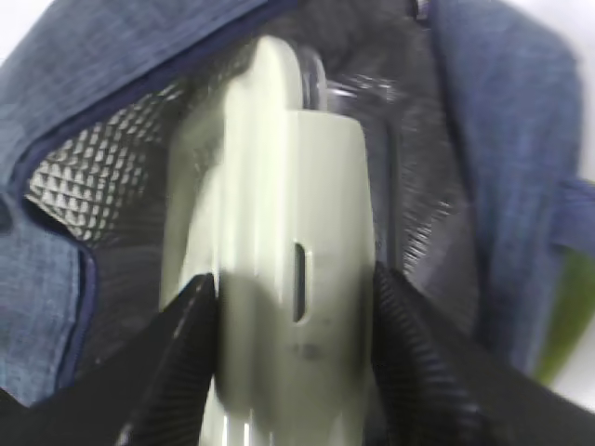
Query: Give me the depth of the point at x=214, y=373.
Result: 10.9 cm
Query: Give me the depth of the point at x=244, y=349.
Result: 10.2 cm
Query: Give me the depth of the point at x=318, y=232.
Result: 9.7 cm
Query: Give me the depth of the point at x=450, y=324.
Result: 9.0 cm
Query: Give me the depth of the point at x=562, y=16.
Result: 29.3 cm
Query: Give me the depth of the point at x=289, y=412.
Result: 9.7 cm
